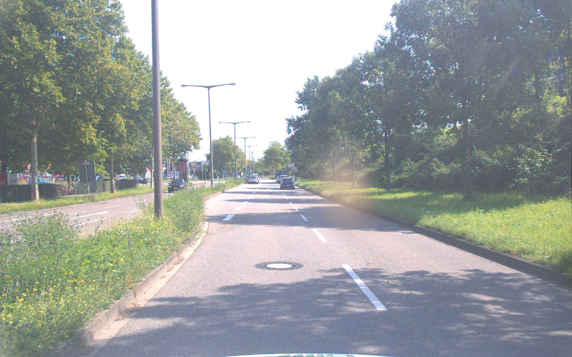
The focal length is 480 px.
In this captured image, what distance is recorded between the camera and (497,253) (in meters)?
9.34

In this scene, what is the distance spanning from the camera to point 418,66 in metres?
19.1

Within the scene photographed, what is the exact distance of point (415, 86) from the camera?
2010 centimetres

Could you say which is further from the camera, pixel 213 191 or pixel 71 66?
pixel 213 191

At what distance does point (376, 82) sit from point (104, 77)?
18.4 meters

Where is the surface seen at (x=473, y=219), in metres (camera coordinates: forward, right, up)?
(12.44, 4.72, -1.08)

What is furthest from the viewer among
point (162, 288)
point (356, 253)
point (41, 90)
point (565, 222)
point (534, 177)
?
point (41, 90)

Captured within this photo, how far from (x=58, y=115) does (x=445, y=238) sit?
3082 centimetres

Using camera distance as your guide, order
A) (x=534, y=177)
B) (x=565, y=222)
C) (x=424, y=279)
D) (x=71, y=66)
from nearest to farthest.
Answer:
(x=424, y=279), (x=565, y=222), (x=534, y=177), (x=71, y=66)

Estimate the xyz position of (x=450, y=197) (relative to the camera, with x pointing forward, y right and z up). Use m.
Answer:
(23.03, 7.66, -1.01)

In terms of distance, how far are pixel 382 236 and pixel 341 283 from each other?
19.2 ft

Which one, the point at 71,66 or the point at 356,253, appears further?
the point at 71,66

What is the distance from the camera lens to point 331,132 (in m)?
47.4

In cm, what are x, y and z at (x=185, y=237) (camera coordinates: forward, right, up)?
(965, -211, -118)

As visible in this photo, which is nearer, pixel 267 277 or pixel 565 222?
pixel 267 277

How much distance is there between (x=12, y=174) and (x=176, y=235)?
40936mm

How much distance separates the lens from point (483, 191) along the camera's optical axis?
24.6 m

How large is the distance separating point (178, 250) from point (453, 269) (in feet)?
16.0

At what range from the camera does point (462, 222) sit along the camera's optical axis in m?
12.3

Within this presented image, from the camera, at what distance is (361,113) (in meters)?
37.6

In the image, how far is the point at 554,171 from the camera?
20.5 meters

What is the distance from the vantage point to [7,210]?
23.3 m

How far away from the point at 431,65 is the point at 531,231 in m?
9.87
